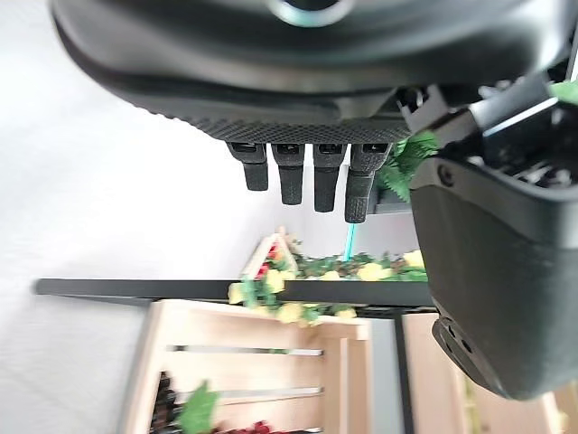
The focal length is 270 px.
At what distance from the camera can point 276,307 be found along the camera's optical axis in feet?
1.27

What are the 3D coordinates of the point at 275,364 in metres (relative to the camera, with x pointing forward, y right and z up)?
(0.506, -0.049, -0.254)

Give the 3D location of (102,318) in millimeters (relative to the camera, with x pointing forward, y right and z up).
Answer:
(637, -463, -213)

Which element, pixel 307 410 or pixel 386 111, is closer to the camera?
pixel 386 111

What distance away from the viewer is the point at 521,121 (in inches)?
1.98

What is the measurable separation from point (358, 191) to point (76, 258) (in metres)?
0.70

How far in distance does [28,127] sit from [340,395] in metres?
0.81

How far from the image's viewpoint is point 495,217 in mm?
56

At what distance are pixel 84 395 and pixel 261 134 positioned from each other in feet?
2.56

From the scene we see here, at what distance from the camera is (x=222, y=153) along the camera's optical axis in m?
1.12

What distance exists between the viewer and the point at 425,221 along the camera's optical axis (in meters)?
0.08

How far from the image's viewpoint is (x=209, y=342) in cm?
44.0

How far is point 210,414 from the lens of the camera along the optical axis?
0.40 m

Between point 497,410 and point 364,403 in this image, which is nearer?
point 497,410

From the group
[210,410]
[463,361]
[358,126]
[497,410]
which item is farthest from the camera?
[210,410]

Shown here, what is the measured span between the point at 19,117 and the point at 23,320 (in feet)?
1.27

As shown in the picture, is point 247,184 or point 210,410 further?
point 210,410

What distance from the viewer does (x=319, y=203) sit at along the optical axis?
170 millimetres

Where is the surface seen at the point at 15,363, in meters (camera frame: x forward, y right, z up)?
(0.485, -0.517, -0.248)

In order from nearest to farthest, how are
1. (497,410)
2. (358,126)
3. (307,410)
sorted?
(358,126) < (497,410) < (307,410)

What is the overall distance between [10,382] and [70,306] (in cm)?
15.3

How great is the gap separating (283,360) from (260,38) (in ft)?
1.80

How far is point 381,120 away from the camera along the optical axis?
0.07 meters
